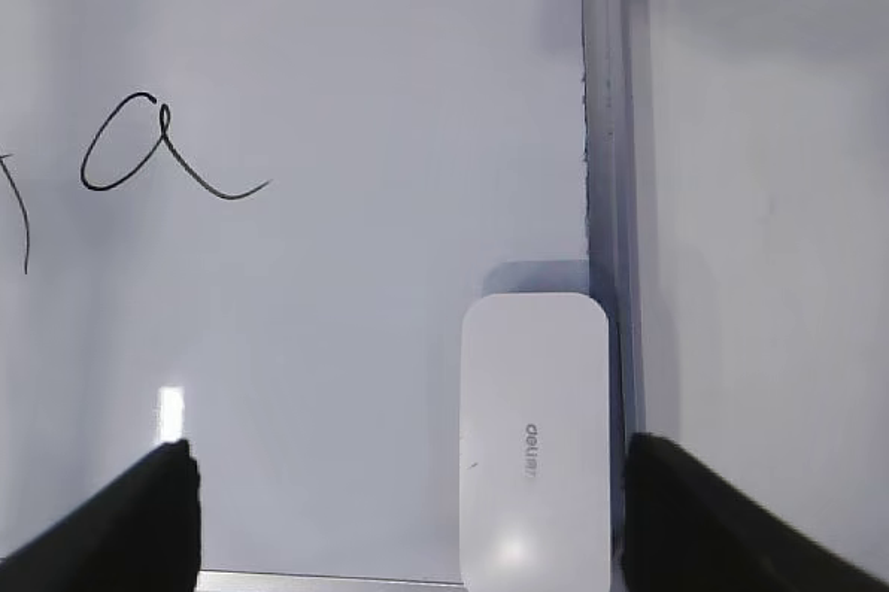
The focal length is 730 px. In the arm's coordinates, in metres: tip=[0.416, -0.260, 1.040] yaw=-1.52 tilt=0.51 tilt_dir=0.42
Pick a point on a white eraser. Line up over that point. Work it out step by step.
White eraser: at (534, 449)
Spot straight below the gripper: (489, 411)
Error right in the image ≈ 0.018 m
Error up in the image ≈ -0.016 m
Image right, in the arm's axes = (cos(yaw), sin(yaw)) = (cos(-1.52), sin(-1.52)) = (0.051, -0.999)
Image up, in the arm's axes = (-sin(yaw), cos(yaw)) = (0.999, 0.051)
Move = error right × image right + error up × image up = 0.018 × (0.051, -0.999) + (-0.016) × (0.999, 0.051) = (-0.015, -0.019) m
New position = tip + move = (0.416, -0.260) + (-0.015, -0.019) = (0.401, -0.279) m
Length of the move = √((-0.015)² + (-0.019)²) = 0.024 m
Lined up before moving (within 0.02 m)? 0.024 ≥ 0.02, so no
